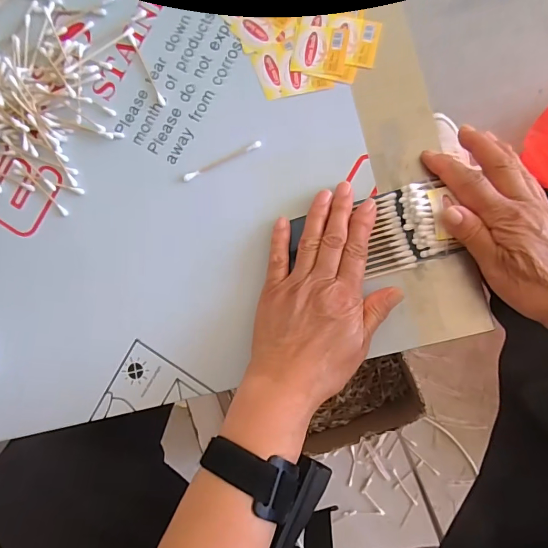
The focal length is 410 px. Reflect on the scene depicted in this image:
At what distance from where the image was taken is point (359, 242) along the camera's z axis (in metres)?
0.32

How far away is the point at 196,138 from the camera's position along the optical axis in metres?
0.36

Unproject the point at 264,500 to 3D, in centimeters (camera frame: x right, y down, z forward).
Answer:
(-0.6, 13.7, 24.9)

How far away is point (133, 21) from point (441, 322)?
1.227 feet

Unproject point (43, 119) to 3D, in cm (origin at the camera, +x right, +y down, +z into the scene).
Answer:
(-20.5, -13.8, 36.7)

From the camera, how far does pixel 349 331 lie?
29.7cm

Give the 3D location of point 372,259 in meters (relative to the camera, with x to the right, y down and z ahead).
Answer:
(0.079, -0.012, 0.329)

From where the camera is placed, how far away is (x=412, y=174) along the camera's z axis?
0.33 m

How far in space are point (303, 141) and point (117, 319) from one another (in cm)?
22.4

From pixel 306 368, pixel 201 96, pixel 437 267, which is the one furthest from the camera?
pixel 201 96

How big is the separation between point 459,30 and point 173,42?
26.68 inches

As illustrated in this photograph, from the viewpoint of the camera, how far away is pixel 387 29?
0.34 meters

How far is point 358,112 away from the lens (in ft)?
1.11

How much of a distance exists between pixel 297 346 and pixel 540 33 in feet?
2.79

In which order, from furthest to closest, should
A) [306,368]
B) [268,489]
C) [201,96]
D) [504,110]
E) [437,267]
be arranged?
[504,110]
[201,96]
[437,267]
[306,368]
[268,489]

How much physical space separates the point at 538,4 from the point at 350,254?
786 millimetres

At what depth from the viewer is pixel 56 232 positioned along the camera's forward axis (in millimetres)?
377

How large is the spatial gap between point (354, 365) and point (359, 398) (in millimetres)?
443

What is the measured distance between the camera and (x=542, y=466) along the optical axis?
289mm

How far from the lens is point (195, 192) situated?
359 millimetres

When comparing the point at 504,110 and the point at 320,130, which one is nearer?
the point at 320,130

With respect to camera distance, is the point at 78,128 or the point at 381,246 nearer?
the point at 381,246
